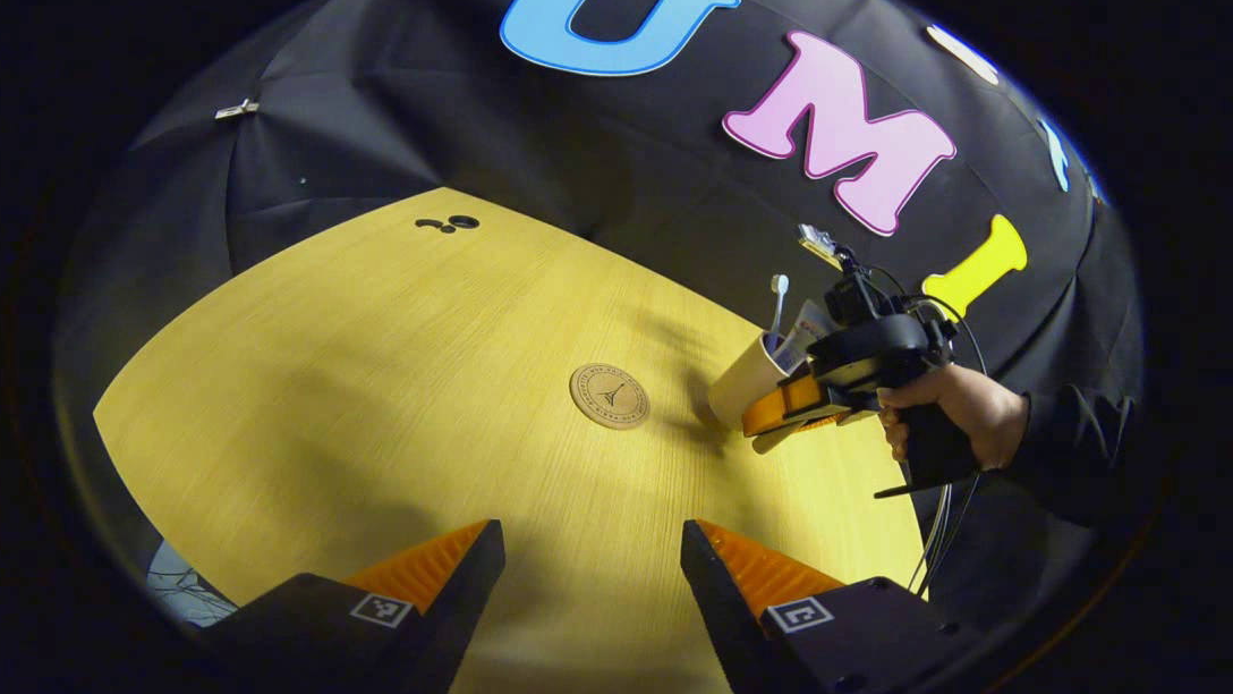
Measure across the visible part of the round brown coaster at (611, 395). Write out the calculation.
Physical size ≈ 9.6 cm
Opposite edges: (572, 377), (648, 415)
Size in the image = √((648 - 572)² + (415 - 377)²) = 85 px
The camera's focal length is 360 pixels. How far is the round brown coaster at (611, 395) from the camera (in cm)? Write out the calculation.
Distance from the camera = focal length · physical size / size in the image = 360 · 9.6 / 85 = 40.7 cm
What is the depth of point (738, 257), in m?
0.594
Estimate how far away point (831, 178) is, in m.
0.419
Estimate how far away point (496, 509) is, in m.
0.252
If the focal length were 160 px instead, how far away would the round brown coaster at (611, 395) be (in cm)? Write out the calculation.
Distance from the camera = focal length · physical size / size in the image = 160 · 9.6 / 85 = 18.1 cm
